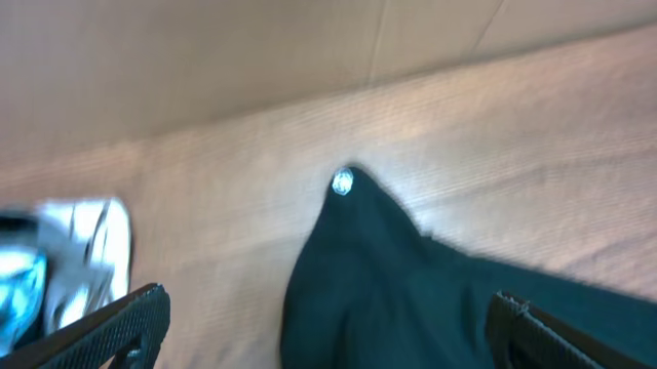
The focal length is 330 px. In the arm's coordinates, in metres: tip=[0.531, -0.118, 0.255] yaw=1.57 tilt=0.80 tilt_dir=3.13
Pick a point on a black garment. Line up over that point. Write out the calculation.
Black garment: pixel (388, 296)
Spot straight below the gripper: (324, 303)
Gap right in the picture ≈ 0.066 m
Gap up in the picture ≈ 0.006 m
Picture right, in the arm's axes = (cos(yaw), sin(yaw)) = (cos(1.57), sin(1.57)) = (0.001, 1.000)
Picture up, in the arm's axes = (-sin(yaw), cos(yaw)) = (-1.000, 0.001)
Move = gap right * picture right + gap up * picture up = 0.066 * (0.001, 1.000) + 0.006 * (-1.000, 0.001) = (-0.006, 0.066) m
New position = tip + move = (0.531, -0.118) + (-0.006, 0.066) = (0.525, -0.052) m
Length of the move = sqrt((-0.006)^2 + 0.066^2) = 0.066 m
Lined up before moving (within 0.02 m)? 0.066 >= 0.02, so no
